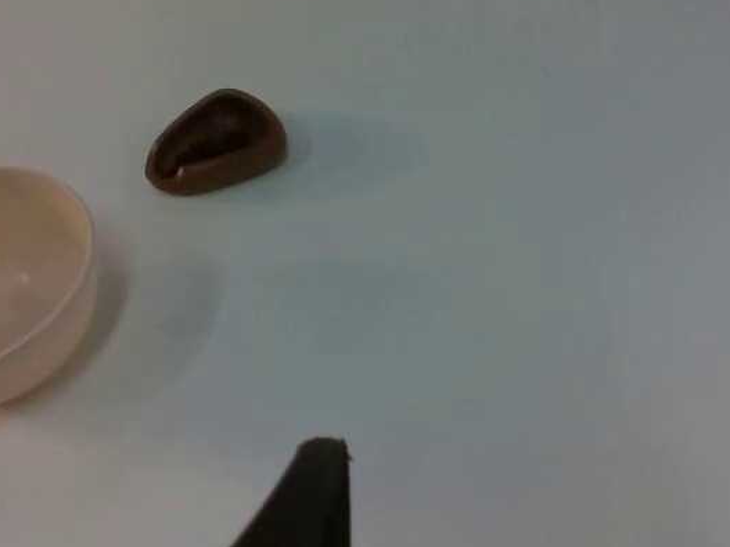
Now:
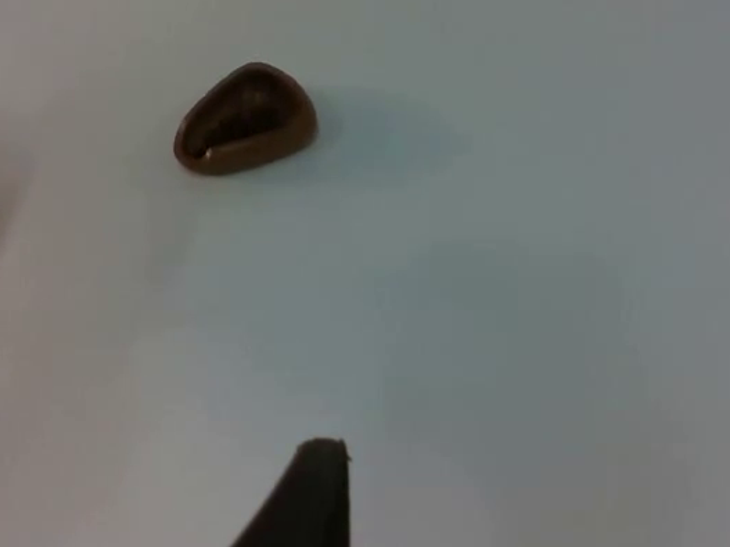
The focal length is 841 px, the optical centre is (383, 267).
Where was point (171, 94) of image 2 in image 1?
[143, 123]
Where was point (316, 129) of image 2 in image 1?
[287, 149]
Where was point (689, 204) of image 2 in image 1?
[651, 204]
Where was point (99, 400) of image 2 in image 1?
[72, 411]
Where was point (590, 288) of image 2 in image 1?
[560, 285]
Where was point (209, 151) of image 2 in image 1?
[181, 169]
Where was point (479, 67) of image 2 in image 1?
[443, 88]
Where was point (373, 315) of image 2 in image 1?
[348, 318]
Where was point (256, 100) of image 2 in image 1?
[227, 121]
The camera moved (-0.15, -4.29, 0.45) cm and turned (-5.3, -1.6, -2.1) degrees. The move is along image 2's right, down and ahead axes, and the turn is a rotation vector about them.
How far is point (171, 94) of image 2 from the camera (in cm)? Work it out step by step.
Same point in image 1: (143, 123)
Lens distortion: small
Without the rotation = (143, 123) rotated by (5.3, 1.6, 2.1) degrees = (170, 34)
Disparity in y = 34 - 94 = -60 px
Pixels from centre = 34 - 267 = -233 px
Depth = (focal length × move down - pixels from centre × move ahead) / disparity = (841 × (-4.29) - (-233) × 0.45) / (-60) = (-3607.89 - (-104.85)) / (-60) = -3503.04 / (-60) = 58.4 cm
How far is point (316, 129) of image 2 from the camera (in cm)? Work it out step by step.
Same point in image 1: (287, 149)
Lens distortion: small
Without the rotation = (287, 149) rotated by (5.3, 1.6, 2.1) degrees = (315, 66)
Disparity in y = 66 - 129 = -63 px
Pixels from centre = 66 - 267 = -201 px
Depth = (focal length × move down - pixels from centre × move ahead) / disparity = (841 × (-4.29) - (-201) × 0.45) / (-63) = (-3607.89 - (-90.45)) / (-63) = -3517.44 / (-63) = 55.8 cm
